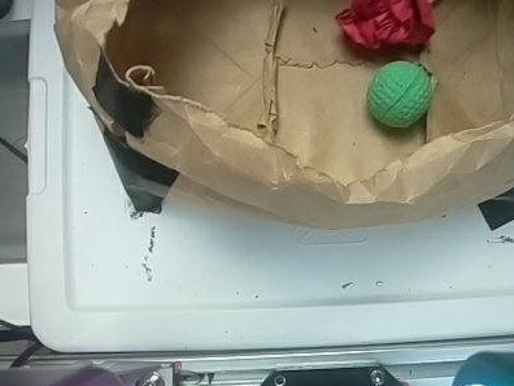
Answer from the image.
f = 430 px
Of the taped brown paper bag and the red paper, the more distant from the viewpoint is the red paper.
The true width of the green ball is 3.9 centimeters.
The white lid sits 28.2 centimeters from the camera.
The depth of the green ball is 25.5 centimeters.
